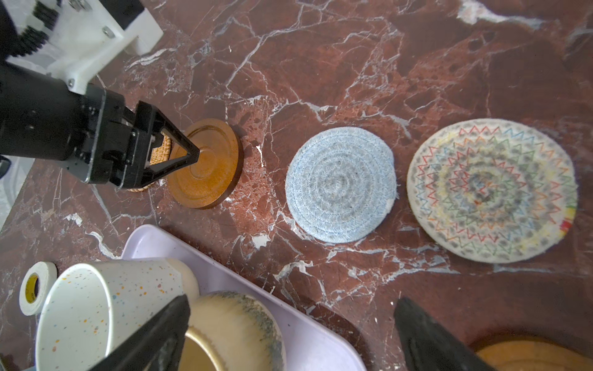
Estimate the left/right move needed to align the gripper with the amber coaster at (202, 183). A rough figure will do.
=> Probably 4 inches to the left.
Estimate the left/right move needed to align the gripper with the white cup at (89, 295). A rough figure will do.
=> Probably 7 inches to the left.
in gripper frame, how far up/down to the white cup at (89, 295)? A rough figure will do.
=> Move 3 inches down.
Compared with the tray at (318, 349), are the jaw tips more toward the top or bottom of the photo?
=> The jaw tips are nearer the top of the photo than the tray at (318, 349).
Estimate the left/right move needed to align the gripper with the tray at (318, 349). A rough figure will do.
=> Probably 1 inch to the right.
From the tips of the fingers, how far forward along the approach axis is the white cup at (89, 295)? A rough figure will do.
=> Close to 3 inches.
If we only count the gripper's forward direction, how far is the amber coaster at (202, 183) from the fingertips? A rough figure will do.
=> Looks like 7 inches.
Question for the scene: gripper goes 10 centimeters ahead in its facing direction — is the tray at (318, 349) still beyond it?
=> No
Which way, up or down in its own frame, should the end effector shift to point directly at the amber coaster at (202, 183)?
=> Move down.
